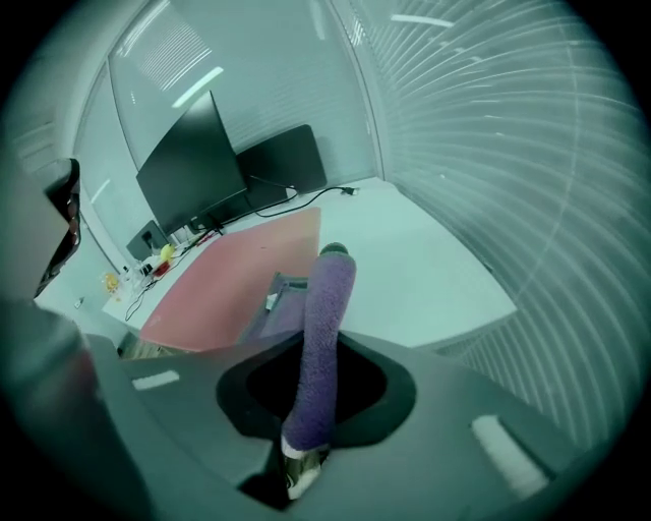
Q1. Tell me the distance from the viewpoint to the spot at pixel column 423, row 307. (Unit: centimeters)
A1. around 13.8 centimeters

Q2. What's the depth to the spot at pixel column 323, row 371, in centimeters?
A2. around 8.2 centimeters

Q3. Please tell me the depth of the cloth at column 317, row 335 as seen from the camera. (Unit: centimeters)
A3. around 9.2 centimeters

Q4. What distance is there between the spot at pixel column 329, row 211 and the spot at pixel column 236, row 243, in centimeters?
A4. around 29.2 centimeters

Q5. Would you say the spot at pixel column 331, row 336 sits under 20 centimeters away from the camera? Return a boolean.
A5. true

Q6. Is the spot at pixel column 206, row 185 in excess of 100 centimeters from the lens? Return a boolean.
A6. false

